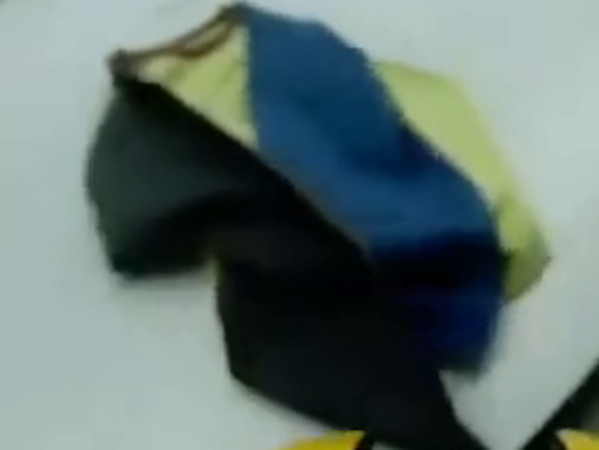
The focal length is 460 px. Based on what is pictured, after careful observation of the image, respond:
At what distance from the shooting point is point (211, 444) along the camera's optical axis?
0.631 ft

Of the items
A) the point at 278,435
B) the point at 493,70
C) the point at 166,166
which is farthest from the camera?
the point at 493,70

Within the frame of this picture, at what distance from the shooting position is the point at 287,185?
23.5cm

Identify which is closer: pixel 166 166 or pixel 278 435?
pixel 278 435

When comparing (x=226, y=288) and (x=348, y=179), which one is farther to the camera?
(x=348, y=179)

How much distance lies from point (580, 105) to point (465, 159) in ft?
0.487

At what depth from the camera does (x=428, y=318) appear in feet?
0.655

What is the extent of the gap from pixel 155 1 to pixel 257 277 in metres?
0.497

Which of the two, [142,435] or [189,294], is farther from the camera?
[189,294]

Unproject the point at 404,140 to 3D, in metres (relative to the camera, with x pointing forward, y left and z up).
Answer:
(0.280, -0.064, 0.053)

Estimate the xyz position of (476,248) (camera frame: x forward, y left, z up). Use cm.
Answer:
(20.4, -8.2, -1.1)

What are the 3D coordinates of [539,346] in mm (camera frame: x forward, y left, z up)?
(194, -112, -59)

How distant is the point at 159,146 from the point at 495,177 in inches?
7.87

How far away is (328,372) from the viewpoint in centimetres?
18.5

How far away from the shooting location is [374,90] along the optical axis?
0.999 feet

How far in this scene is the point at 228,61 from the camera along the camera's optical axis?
15.33 inches

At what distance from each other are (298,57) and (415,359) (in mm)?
246

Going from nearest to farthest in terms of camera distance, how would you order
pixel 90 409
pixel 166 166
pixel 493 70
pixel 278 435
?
pixel 278 435
pixel 90 409
pixel 166 166
pixel 493 70

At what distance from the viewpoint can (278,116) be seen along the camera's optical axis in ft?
0.946

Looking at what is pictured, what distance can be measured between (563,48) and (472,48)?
3.76 inches

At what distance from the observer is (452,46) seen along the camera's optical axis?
0.379m

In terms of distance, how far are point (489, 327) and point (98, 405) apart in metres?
0.201

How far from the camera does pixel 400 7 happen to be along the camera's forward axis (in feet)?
1.453
